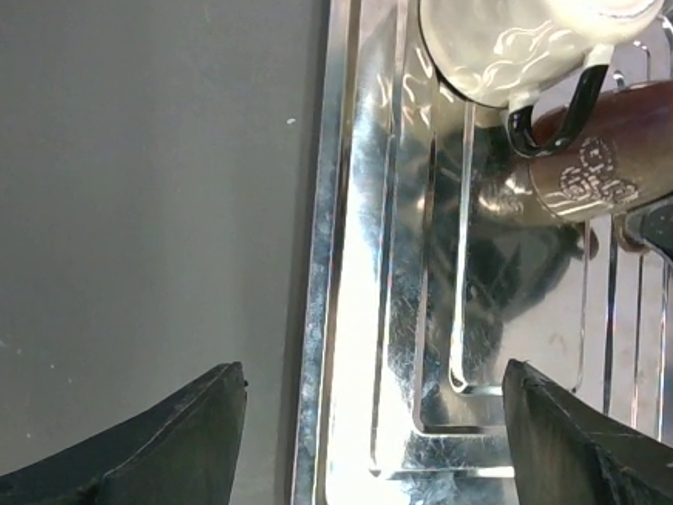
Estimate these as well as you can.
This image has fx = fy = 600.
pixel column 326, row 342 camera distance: 287 mm
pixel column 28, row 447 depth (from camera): 241 mm
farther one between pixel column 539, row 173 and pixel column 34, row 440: pixel column 539, row 173
